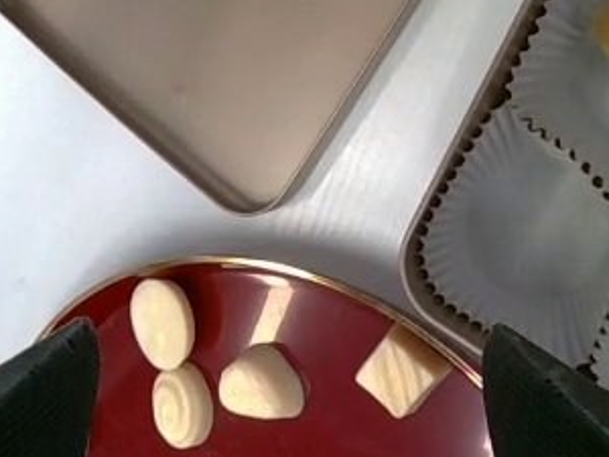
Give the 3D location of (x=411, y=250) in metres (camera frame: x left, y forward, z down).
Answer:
(-0.032, 0.240, 0.007)

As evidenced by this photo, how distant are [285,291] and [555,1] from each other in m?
0.148

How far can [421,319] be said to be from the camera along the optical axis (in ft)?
0.970

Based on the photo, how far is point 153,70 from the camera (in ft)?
1.098

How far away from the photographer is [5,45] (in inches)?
14.68

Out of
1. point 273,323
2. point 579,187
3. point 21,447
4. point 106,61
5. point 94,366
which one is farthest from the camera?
point 106,61

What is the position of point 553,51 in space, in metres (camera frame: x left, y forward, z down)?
(-0.075, 0.241, -0.053)

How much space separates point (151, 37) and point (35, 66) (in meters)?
0.069

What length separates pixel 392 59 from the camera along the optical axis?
0.943 ft

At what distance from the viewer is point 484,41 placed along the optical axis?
10.67 inches

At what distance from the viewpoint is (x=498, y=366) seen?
13.8 centimetres

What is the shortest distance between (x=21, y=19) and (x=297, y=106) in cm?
14.8

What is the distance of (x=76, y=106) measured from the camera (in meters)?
0.359

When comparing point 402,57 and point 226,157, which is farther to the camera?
point 226,157

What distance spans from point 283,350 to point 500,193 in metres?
0.110

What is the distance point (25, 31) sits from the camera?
1.183 feet

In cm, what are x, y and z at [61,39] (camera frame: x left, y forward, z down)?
(10.8, 35.5, -8.4)

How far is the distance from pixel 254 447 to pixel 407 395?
0.086 meters

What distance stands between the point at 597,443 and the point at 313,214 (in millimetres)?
224

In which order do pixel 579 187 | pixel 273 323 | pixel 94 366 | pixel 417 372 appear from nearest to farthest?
1. pixel 94 366
2. pixel 579 187
3. pixel 417 372
4. pixel 273 323

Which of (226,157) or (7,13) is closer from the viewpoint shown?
(226,157)

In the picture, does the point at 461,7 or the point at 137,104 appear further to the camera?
the point at 137,104

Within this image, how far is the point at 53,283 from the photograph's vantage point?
0.383m
